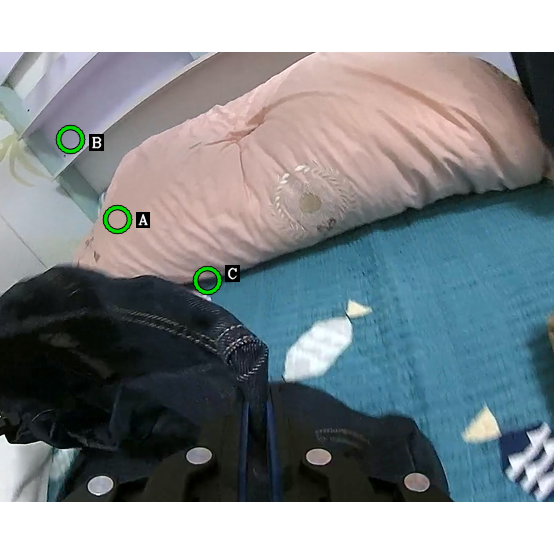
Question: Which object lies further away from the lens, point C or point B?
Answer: Point B

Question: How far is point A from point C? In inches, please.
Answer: 8.6 in

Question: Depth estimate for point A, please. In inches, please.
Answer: 22.0 in

